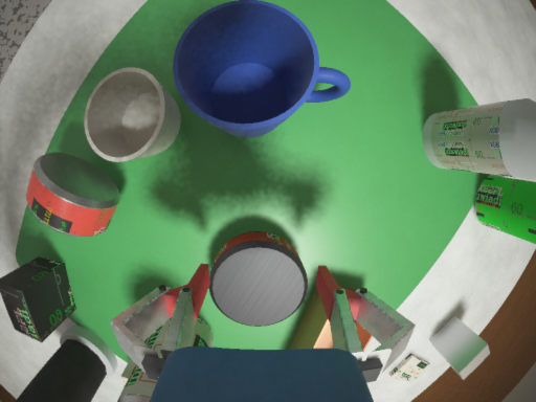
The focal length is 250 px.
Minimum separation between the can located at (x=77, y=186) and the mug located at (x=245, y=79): 100 millimetres
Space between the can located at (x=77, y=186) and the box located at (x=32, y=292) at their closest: 95 millimetres
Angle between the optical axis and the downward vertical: 10 deg
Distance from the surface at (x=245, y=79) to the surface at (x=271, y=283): 175 millimetres
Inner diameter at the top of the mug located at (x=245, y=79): 72 millimetres
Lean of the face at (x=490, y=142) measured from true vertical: 0 deg
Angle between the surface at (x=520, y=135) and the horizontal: 64 deg
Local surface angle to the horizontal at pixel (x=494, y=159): 90 deg
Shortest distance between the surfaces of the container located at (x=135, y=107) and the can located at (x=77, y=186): 29 millimetres
